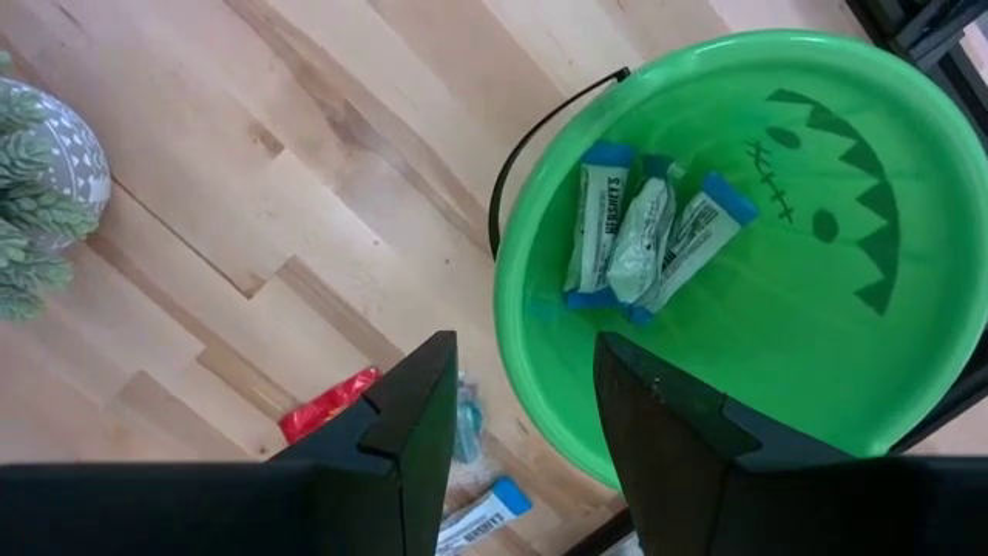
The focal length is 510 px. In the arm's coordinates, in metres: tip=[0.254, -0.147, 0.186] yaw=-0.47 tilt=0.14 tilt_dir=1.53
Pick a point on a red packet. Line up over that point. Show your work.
Red packet: pixel (303, 419)
Where the gripper would land: (534, 290)
Offset right in the image ≈ -0.145 m
Offset up in the image ≈ -0.123 m
Image right, in the arm's axes = (cos(yaw), sin(yaw)) = (cos(-0.47), sin(-0.47)) = (0.892, -0.453)
Image up, in the arm's axes = (-sin(yaw), cos(yaw)) = (0.453, 0.892)
Move = offset right × image right + offset up × image up = -0.145 × (0.892, -0.453) + (-0.123) × (0.453, 0.892) = (-0.185, -0.044) m
Goal = tip + move = (0.254, -0.147) + (-0.185, -0.044) = (0.069, -0.191) m
Length of the move = √((-0.185)² + (-0.044)²) = 0.190 m
Lined up before moving (within 0.02 m)? 0.190 ≥ 0.02, so no
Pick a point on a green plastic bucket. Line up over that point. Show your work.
Green plastic bucket: pixel (825, 323)
Where the gripper would land: (534, 290)
Offset right in the image ≈ 0.129 m
Offset up in the image ≈ -0.027 m
Image right, in the arm's axes = (cos(yaw), sin(yaw)) = (cos(-0.47), sin(-0.47)) = (0.892, -0.453)
Image up, in the arm's axes = (-sin(yaw), cos(yaw)) = (0.453, 0.892)
Move = offset right × image right + offset up × image up = 0.129 × (0.892, -0.453) + (-0.027) × (0.453, 0.892) = (0.103, -0.083) m
Goal = tip + move = (0.254, -0.147) + (0.103, -0.083) = (0.357, -0.230) m
Length of the move = √(0.103² + (-0.083)²) = 0.132 m
Lined up before moving (within 0.02 m)? 0.132 ≥ 0.02, so no
